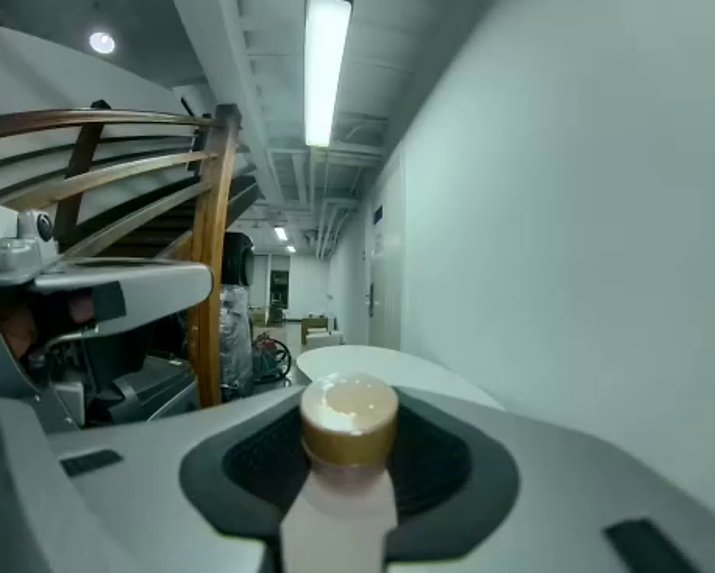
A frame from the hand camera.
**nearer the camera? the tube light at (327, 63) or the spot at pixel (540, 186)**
spot at pixel (540, 186)

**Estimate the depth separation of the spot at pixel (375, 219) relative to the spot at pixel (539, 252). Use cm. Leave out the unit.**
138.3

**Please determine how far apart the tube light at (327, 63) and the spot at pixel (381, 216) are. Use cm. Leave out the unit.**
106.6

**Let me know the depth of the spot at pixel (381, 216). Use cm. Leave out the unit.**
169.0

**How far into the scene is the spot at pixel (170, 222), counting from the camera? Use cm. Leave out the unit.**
103.4

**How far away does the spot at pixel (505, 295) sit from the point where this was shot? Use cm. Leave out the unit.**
57.7

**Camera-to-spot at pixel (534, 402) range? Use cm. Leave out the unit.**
45.2

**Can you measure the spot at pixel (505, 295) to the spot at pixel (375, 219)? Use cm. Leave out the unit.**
141.3

